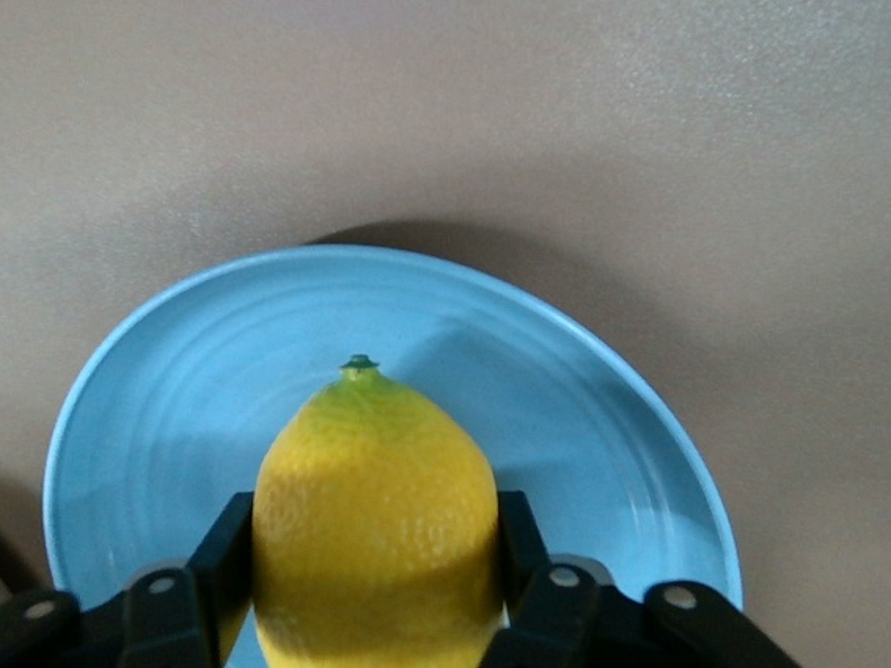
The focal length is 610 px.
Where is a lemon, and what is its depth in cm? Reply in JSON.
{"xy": [376, 572], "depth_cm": 12.1}
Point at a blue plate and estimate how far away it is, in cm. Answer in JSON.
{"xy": [181, 401], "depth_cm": 18.9}
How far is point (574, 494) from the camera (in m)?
0.169
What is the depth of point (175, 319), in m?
0.175
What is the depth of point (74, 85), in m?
0.183
